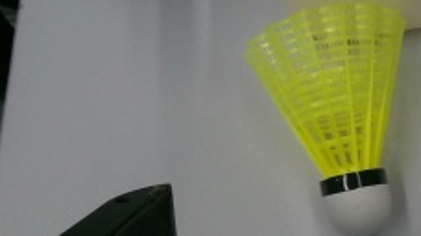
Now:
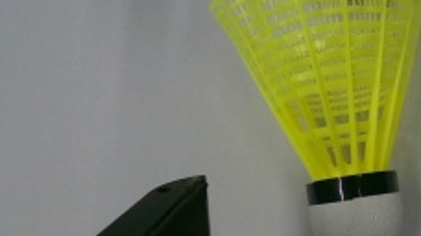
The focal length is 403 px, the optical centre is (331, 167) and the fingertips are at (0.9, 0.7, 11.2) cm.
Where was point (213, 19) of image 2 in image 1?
[246, 64]
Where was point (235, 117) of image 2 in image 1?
[255, 133]
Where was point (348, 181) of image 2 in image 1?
[351, 176]
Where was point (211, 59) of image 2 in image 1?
[232, 91]
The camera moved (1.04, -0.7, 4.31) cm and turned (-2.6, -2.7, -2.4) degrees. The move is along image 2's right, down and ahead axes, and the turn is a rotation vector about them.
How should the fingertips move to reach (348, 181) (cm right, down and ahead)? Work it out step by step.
In image 1: (351, 176)
Lens distortion: small
With the camera's turn undone = (351, 176) rotated by (2.6, 2.7, 2.4) degrees = (370, 159)
Parallax in x = 370 - 348 = 22 px
Pixels from centre = 370 - 331 = 39 px
Depth = (focal length × move right - pixels from centre × move ahead) / parallax = (403 × 1.04 - 39 × 4.31) / 22 = (419.12 - 168.09) / 22 = 251.03 / 22 = 11.4 cm
Right of the camera = (x - centre x) × depth / focal length = (348 - 331) × 11.4 / 403 = 0.5 cm
Down from the camera = (y - centre y) × depth / focal length = (181 - 167) × 11.4 / 403 = 0.4 cm
Offset = (right, down, depth) - fingertips = (0.5, 0.4, 11.4) - (0.9, 0.7, 11.2) = (-0.4, -0.3, 0.2) cm
Is that point where the fingertips would close? yes
